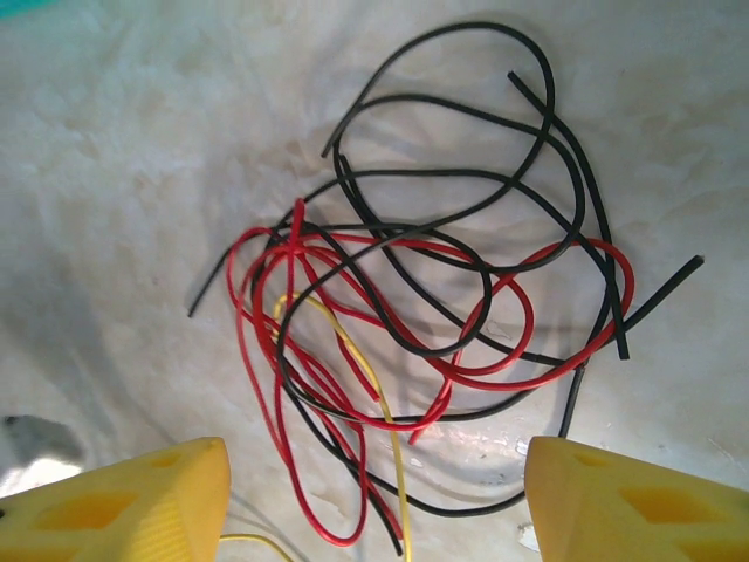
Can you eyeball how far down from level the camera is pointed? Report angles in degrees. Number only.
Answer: 62
